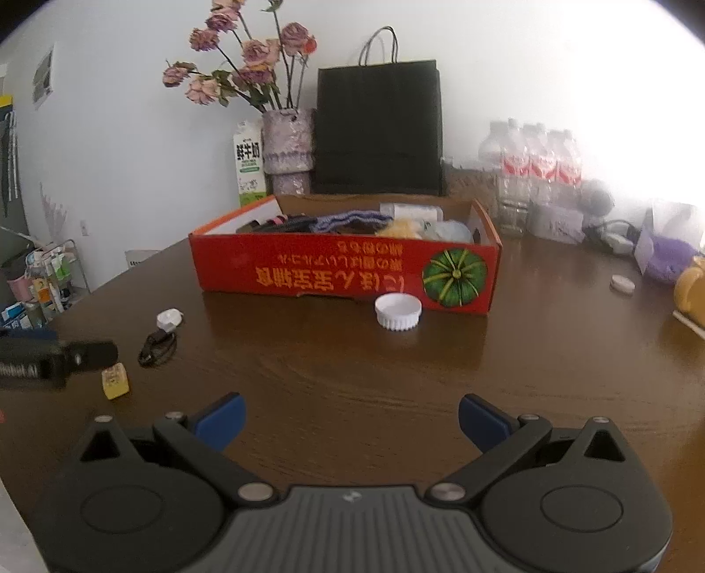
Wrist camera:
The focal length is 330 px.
[request] If the vase and the white round cap at (397,311) swapped places, would the vase end up farther right in the picture?
[reply] yes
[request] Suppose the vase and the white round cap at (397,311) swapped positions. From the camera's view, which side of the white round cap at (397,311) would the vase sit on, left or right?
[reply] right
